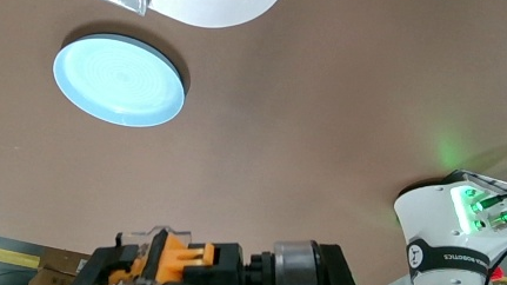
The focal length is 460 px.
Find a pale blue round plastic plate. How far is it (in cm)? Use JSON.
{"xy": [115, 77], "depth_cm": 66.7}
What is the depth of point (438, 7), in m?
0.52
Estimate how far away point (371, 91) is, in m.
0.64
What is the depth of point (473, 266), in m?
0.71
